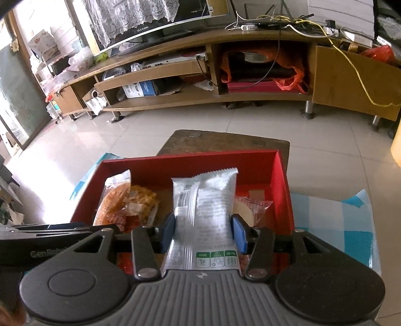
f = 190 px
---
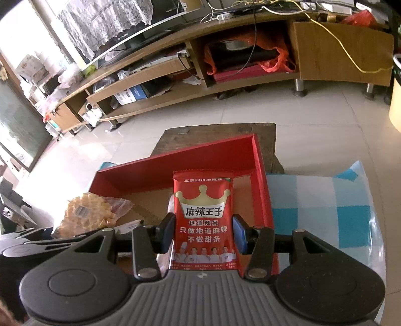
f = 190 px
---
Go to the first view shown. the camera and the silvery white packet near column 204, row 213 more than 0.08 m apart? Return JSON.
{"value": true}
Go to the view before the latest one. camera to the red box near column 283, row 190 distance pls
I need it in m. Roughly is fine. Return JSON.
{"value_m": 0.19}
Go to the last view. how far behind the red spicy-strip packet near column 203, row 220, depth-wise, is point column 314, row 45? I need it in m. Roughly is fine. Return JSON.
{"value_m": 0.30}
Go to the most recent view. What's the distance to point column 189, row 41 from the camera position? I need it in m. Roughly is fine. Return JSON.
{"value_m": 0.57}
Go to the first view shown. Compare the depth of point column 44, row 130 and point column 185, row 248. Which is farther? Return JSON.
{"value": "point column 44, row 130"}
